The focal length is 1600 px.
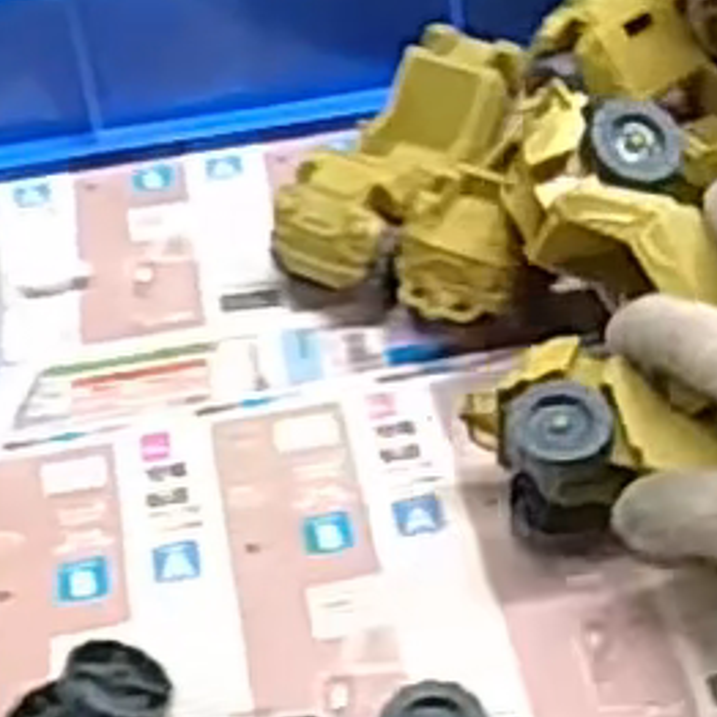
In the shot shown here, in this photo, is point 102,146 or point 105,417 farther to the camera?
point 102,146

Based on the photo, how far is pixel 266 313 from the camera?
0.728 meters

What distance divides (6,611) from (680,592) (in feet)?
0.831

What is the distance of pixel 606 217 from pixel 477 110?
151mm

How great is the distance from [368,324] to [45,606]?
0.619ft

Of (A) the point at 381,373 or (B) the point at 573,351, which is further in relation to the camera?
(A) the point at 381,373

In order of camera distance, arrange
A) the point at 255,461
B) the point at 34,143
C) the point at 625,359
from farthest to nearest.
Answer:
the point at 34,143
the point at 255,461
the point at 625,359

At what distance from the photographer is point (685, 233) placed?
0.607m

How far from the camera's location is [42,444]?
0.682m

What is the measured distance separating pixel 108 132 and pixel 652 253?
330mm

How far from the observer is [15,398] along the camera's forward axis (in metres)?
0.698

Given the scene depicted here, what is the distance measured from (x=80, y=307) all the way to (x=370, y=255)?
0.142m

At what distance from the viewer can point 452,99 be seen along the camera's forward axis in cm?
74.8

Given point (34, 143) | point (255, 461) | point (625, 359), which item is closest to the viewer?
point (625, 359)

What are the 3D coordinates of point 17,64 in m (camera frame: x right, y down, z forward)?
(-0.181, -0.157, 0.857)

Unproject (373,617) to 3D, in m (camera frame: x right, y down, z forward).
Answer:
(0.006, 0.096, 0.604)

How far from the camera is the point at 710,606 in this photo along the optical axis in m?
0.592

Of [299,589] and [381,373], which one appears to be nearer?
[299,589]

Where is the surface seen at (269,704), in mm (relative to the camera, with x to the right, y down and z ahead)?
(-31, 122, 578)

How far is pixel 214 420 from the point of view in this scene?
0.678m

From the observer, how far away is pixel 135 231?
780mm

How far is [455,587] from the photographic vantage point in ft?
2.004

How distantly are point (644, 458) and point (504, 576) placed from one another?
7.8 cm
